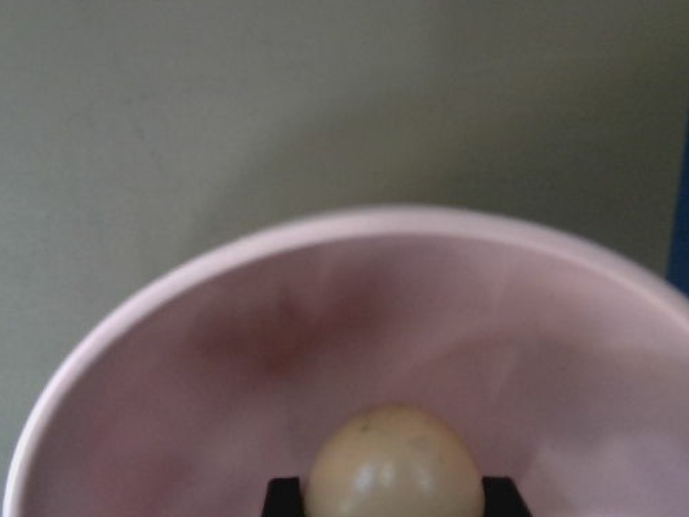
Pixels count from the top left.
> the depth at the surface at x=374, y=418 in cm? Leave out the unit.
14
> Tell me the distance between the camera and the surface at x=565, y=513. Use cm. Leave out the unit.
15
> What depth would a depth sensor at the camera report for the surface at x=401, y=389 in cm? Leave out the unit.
15
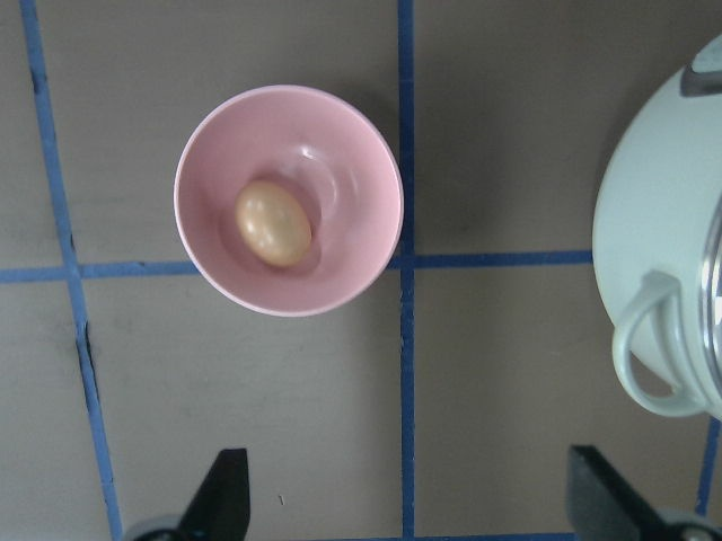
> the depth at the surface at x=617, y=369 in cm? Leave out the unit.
27
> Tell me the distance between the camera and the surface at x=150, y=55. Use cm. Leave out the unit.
33
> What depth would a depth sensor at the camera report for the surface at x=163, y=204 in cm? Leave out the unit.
36
